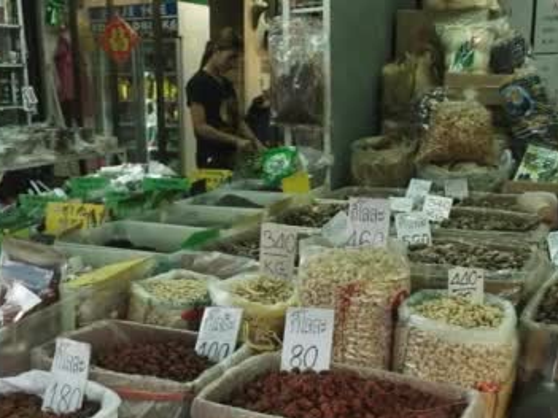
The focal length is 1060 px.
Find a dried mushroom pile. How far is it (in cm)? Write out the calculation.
Location: (469, 256)
Opposite edges: (409, 251), (528, 259)
Apparent size = sqrt((528 - 409)^2 + (259 - 251)^2) = 119 px
Actual size: about 36.9 cm
Depth = focal length * actual size / apparent size = 1060 * 36.9 / 119 = 328.7 cm
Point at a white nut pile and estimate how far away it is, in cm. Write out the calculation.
Location: (356, 299)
Opposite edges: (342, 250), (379, 367)
Apparent size = sqrt((379 - 342)^2 + (367 - 250)^2) = 123 px
Actual size: about 31.6 cm
Depth = focal length * actual size / apparent size = 1060 * 31.6 / 123 = 272.3 cm
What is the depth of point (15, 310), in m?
2.779
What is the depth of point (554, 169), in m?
4.829
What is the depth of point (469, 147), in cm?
481.3
